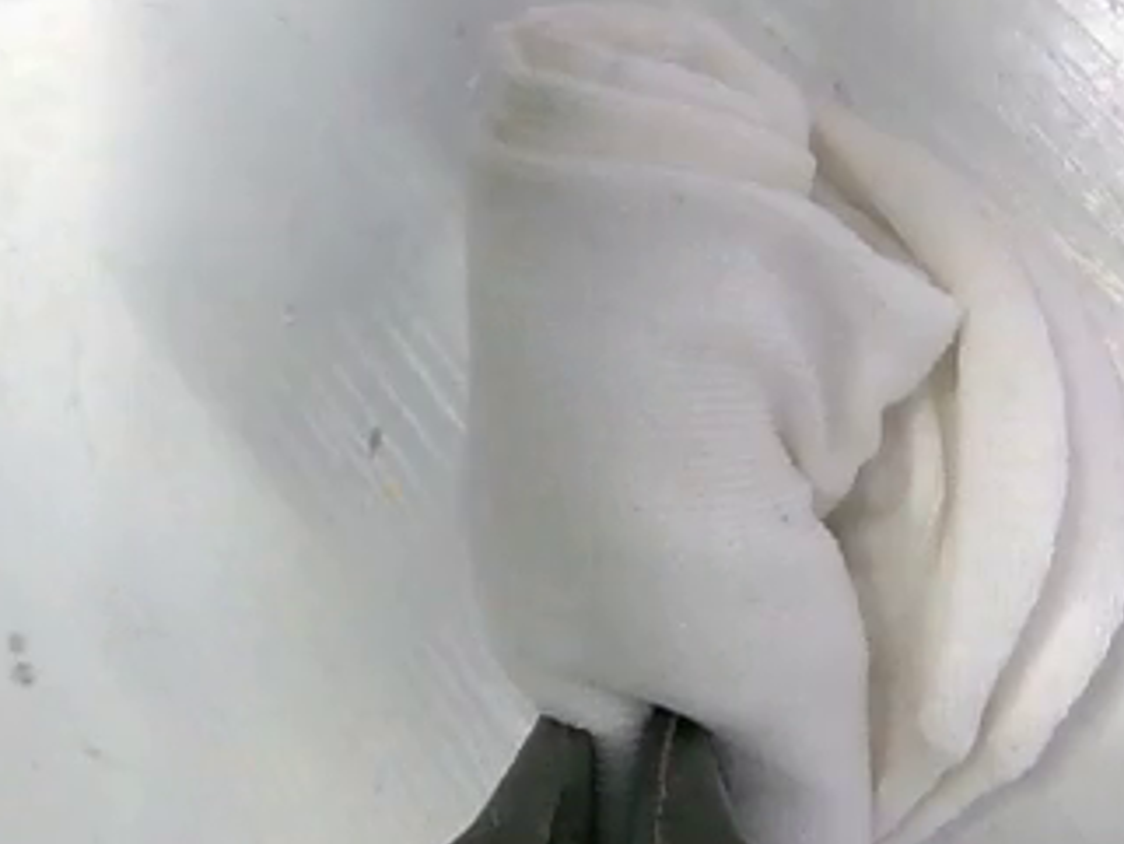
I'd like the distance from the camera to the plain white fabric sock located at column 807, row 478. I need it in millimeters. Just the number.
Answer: 136
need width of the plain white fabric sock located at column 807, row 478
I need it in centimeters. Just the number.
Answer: 7.5
